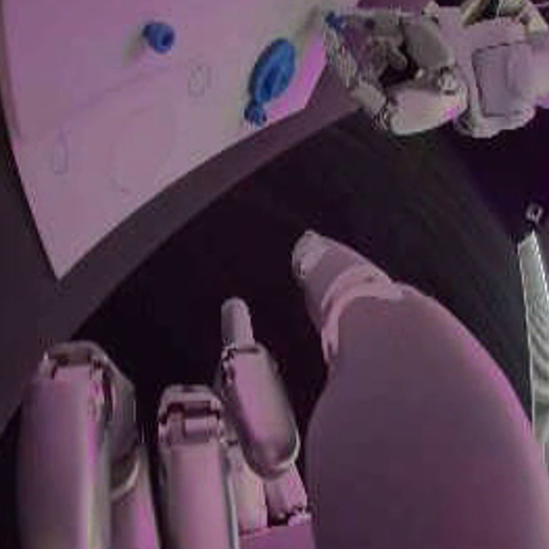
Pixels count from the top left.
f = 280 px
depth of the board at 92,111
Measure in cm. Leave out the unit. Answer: 14.7
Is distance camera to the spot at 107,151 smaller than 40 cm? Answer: yes
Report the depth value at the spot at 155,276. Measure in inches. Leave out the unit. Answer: 13.1
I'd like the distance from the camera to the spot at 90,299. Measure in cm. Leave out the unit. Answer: 26.8
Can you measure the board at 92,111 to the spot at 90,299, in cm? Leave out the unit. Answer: 17.6
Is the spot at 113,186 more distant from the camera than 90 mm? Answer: yes
